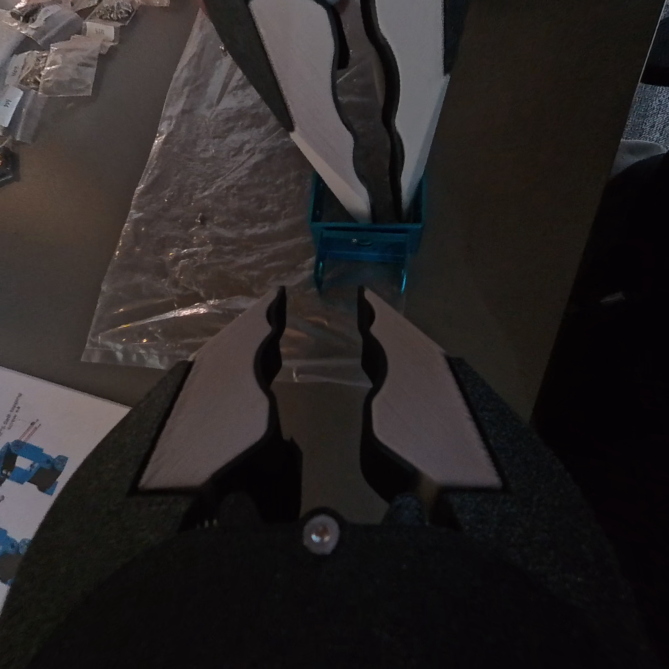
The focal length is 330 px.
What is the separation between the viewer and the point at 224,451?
0.069 meters

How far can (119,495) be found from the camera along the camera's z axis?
6.1cm

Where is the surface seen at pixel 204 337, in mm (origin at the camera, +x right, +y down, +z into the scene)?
(-71, 1, 177)

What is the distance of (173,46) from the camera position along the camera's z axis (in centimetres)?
23.7

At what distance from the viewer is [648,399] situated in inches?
5.58

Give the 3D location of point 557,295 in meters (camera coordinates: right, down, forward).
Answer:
(0.107, -0.019, 0.161)

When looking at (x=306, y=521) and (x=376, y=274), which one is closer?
(x=306, y=521)

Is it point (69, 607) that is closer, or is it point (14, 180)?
point (69, 607)

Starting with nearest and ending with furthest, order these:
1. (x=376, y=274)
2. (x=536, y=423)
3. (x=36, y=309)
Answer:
(x=536, y=423), (x=376, y=274), (x=36, y=309)

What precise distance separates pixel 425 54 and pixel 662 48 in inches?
13.33

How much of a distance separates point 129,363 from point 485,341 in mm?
187

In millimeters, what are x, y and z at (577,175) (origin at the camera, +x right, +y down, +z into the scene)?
(129, -85, 174)

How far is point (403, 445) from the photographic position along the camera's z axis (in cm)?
7.1

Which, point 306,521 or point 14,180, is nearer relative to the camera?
point 306,521

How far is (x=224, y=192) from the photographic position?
7.84 inches

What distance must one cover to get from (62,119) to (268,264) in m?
0.209

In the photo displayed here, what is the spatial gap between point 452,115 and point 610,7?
0.120 meters

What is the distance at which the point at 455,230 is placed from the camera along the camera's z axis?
175 mm

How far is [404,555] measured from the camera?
0.051m

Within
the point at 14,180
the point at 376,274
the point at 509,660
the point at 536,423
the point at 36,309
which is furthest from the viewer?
the point at 14,180

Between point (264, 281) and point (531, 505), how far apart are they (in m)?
0.154

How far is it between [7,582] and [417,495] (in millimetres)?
212

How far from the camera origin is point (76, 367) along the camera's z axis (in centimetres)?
18.2
